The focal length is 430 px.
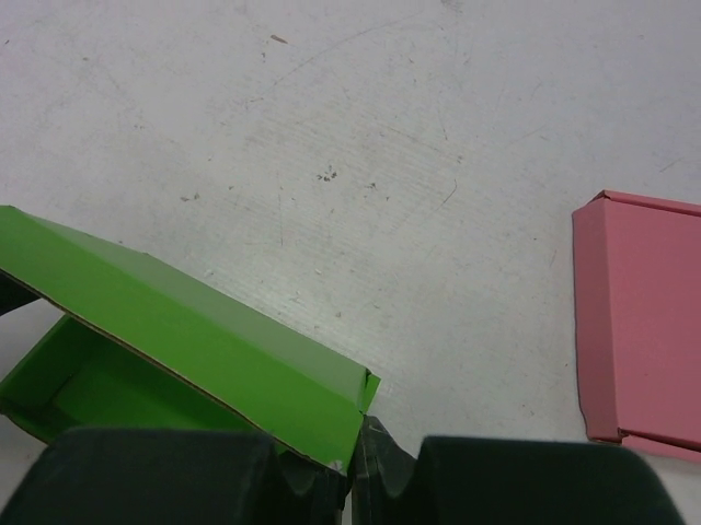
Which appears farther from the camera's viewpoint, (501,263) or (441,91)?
(441,91)

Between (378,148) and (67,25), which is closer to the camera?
(378,148)

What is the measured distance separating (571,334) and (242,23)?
0.935 feet

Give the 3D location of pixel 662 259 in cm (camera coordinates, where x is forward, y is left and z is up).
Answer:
(21.3, -15.7, 0.1)

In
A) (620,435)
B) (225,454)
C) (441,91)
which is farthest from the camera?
(441,91)

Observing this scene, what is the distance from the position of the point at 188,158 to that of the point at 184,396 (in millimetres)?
136

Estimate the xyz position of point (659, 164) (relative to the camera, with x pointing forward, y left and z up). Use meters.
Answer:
(0.267, -0.195, 0.061)

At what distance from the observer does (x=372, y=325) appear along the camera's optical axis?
22.0cm

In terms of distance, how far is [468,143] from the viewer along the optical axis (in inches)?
10.44

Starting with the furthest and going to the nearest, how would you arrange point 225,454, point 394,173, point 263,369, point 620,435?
point 394,173, point 620,435, point 263,369, point 225,454

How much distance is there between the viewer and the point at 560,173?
0.855 ft

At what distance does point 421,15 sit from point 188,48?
0.534ft

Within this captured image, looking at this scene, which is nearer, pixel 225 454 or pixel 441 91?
pixel 225 454

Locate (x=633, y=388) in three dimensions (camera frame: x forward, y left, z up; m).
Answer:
(0.189, -0.127, -0.057)

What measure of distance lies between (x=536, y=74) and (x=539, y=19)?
55mm

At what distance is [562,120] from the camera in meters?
0.276

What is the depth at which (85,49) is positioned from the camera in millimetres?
278

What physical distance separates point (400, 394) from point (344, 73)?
0.665 feet

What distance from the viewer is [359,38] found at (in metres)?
0.294

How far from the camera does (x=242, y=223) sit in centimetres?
23.7

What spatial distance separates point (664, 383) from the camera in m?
0.191

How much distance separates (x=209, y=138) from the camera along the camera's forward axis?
257 millimetres

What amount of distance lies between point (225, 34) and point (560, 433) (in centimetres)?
31.1
